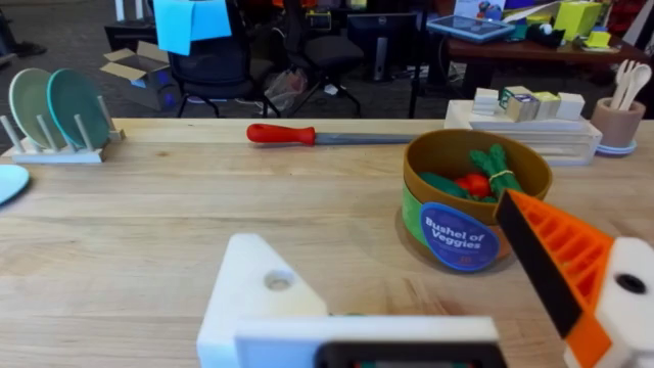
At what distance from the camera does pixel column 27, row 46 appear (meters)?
The camera sees pixel column 27, row 46 at a depth of 4.059 meters.
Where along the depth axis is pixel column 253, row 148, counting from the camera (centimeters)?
From the viewpoint of this photo, pixel column 253, row 148 is 58.3 centimeters away.
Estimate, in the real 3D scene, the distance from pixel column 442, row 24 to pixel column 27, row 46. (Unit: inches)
Pixel column 442, row 24 and pixel column 27, row 46 are 180.0 inches apart.
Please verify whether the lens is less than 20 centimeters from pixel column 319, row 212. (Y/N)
N
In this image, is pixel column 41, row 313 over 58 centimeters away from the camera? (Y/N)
N
